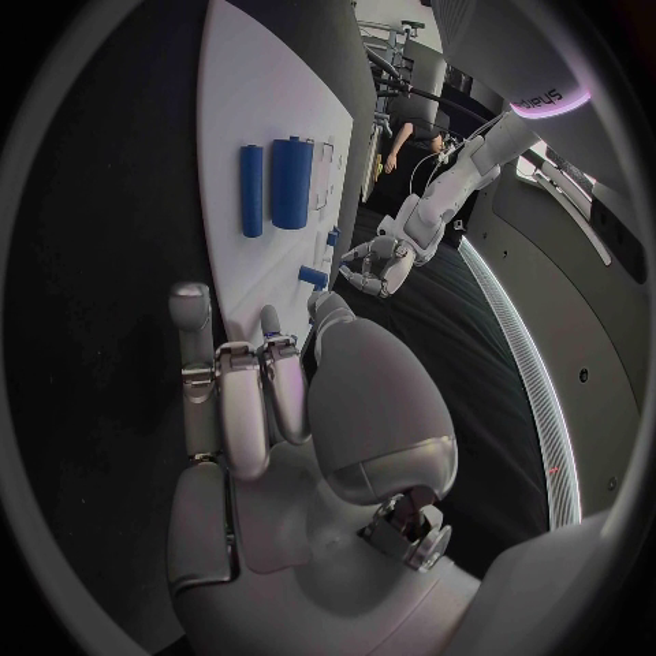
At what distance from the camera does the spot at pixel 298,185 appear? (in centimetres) 12.9 centimetres
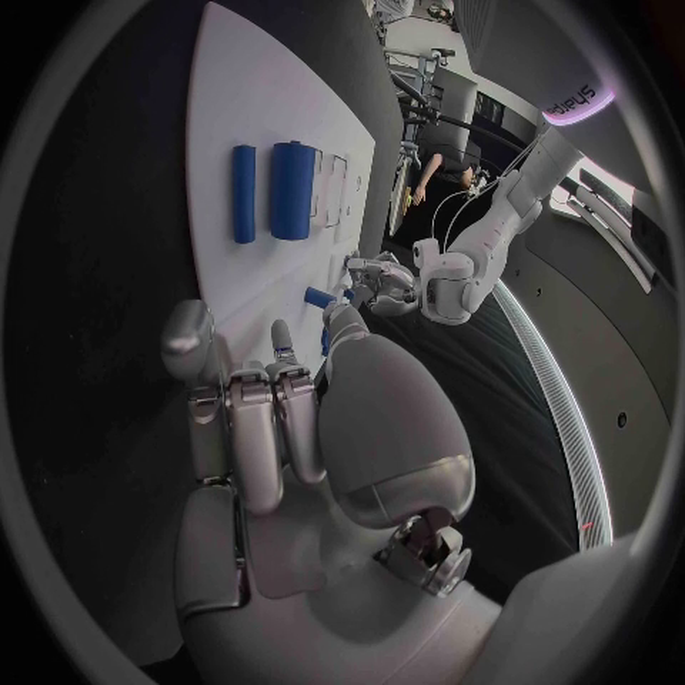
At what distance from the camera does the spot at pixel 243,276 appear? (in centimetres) 13.6 centimetres
